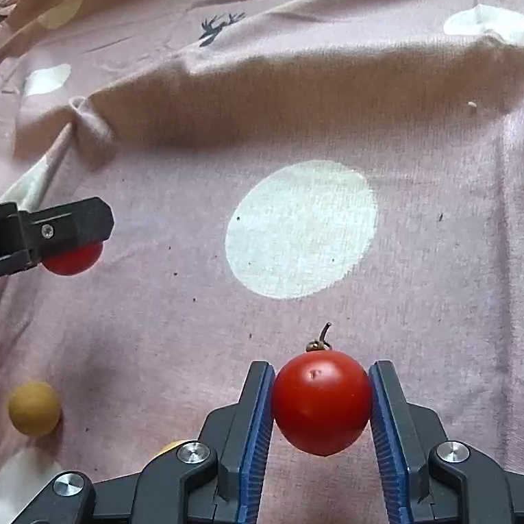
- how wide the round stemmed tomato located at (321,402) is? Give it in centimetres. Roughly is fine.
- 3cm.
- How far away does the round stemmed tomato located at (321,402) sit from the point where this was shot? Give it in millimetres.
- 106mm.
